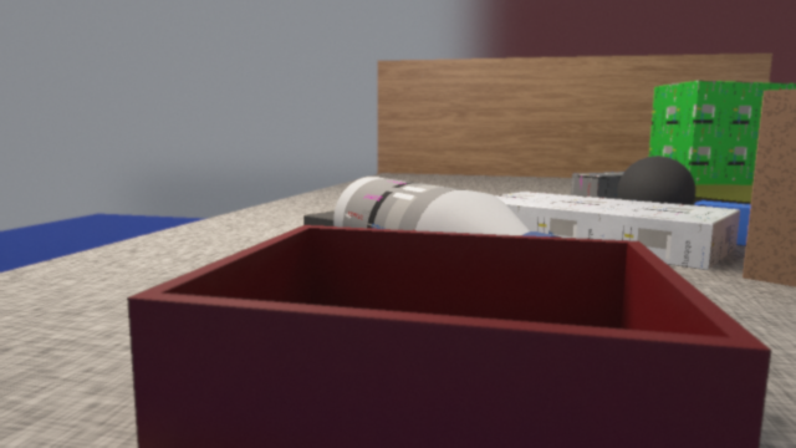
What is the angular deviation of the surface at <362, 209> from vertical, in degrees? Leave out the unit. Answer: 25
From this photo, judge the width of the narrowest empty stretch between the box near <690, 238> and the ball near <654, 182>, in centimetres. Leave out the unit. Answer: 3.7
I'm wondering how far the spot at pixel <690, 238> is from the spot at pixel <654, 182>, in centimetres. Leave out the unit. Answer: 15.4
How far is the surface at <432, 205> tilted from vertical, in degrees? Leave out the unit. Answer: 49
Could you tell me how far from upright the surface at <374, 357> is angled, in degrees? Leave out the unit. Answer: 0
